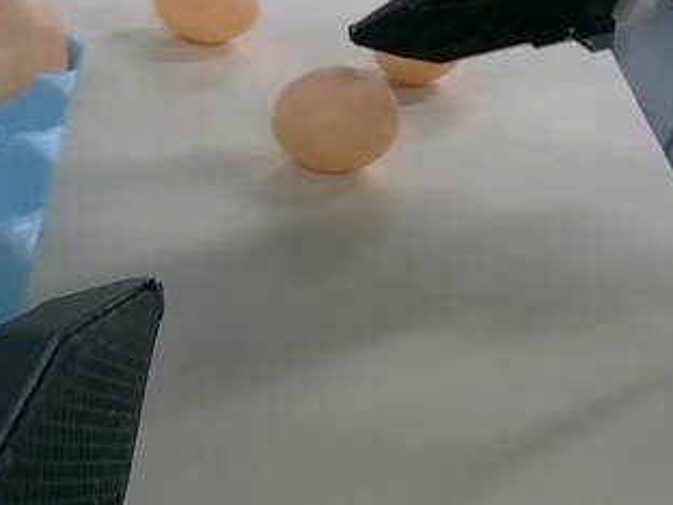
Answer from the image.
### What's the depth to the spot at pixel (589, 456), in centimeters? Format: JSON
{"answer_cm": 24.6}

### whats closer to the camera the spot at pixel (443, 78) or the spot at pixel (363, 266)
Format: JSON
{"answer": "spot at pixel (363, 266)"}

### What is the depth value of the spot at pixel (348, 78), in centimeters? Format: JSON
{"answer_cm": 33.6}

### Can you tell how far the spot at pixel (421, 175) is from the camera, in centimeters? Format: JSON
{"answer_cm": 38.0}

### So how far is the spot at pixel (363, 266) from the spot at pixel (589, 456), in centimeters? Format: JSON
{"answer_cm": 10.6}

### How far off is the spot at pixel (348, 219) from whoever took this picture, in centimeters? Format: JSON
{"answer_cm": 33.8}

